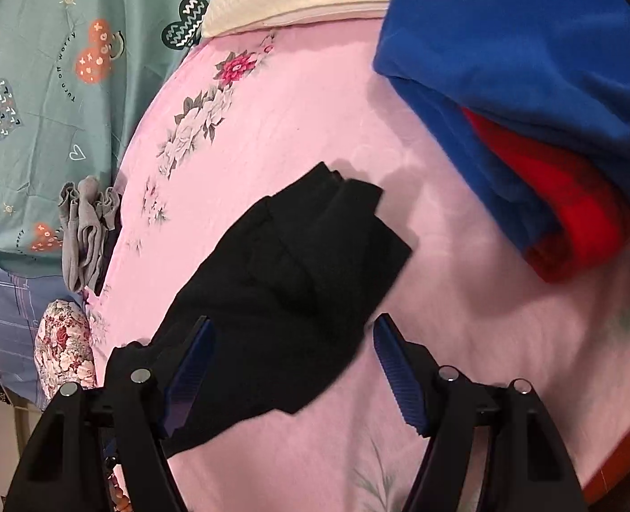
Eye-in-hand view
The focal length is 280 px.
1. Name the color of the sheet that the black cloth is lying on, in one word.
Pink
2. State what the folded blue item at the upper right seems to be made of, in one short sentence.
It seems to be made of soft fabric.
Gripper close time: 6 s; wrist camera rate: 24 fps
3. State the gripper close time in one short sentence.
The gripper close time is 6 s.
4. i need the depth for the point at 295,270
Approx. 17.1 cm
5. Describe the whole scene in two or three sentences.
A black piece of cloth lies crumpled on a pink sheet with a floral print, with two dark gripper fingers reaching in from the bottom edge. A folded blue and red cloth sits at the upper right, and a teal fabric printed with hearts is at the upper left. A bunched grey cloth and a floral item are along the left side.
